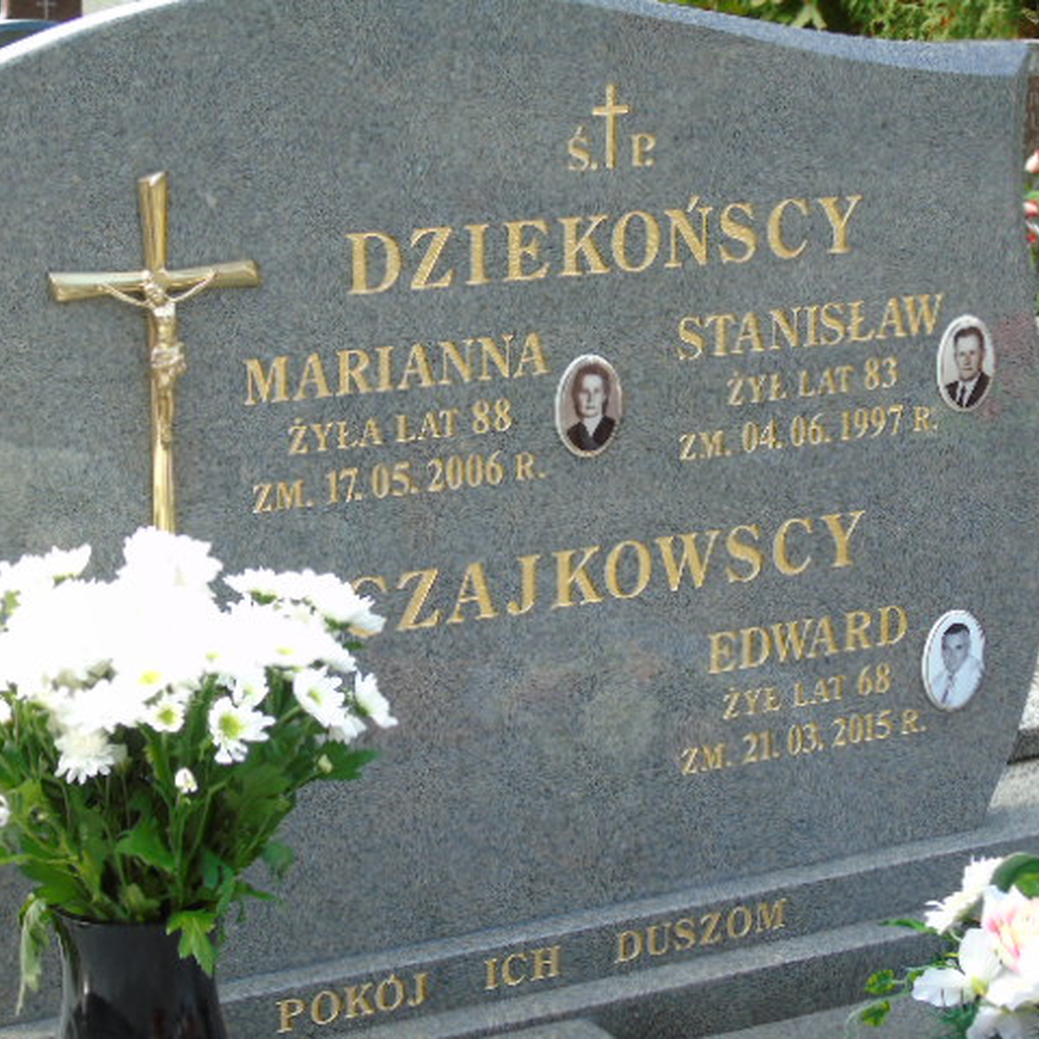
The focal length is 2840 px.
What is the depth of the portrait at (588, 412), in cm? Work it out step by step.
Edge pixels: (588, 354), (588, 457)
True size ≈ 10.3 cm
Size in the image = 457 - 354 = 103 px
Distance = focal length · true size / size in the image = 2840 · 10.3 / 103 = 284.0 cm
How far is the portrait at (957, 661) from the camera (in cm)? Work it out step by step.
Edge pixels: (952, 610), (952, 711)
True size ≈ 11.3 cm
Size in the image = 711 - 610 = 101 px
Distance = focal length · true size / size in the image = 2840 · 11.3 / 101 = 317.7 cm
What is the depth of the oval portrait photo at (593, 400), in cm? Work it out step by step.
Edge pixels: (588, 354), (588, 457)
True size ≈ 10.4 cm
Size in the image = 457 - 354 = 103 px
Distance = focal length · true size / size in the image = 2840 · 10.4 / 103 = 286.8 cm
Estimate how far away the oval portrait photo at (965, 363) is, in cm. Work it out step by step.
Edge pixels: (965, 315), (965, 411)
True size ≈ 10.3 cm
Size in the image = 411 - 315 = 96 px
Distance = focal length · true size / size in the image = 2840 · 10.3 / 96 = 304.7 cm
